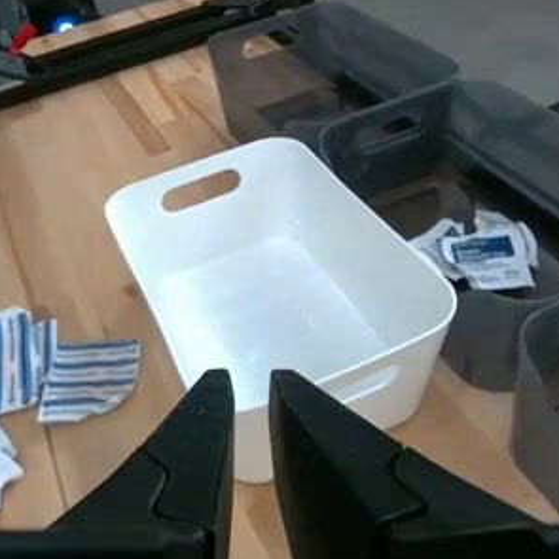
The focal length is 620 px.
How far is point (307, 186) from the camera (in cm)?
41.3
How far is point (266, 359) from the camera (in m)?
0.384
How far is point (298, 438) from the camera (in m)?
0.086
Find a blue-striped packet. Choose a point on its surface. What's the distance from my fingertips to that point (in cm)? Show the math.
Where the fingertips would meet: pixel (264, 404), depth ≈ 10.9 cm
Blue-striped packet: pixel (91, 378), depth ≈ 39.2 cm
Ahead = object depth − fingertip depth = 39.2 − 10.9 = 28.3 cm
Right of the fingertips ≈ -8.2 cm
Down from the fingertips ≈ 3.2 cm
Distance = √(ahead² + right² + down²) = √(28.3² + (-8.2)² + 3.2²) = 29.6 cm
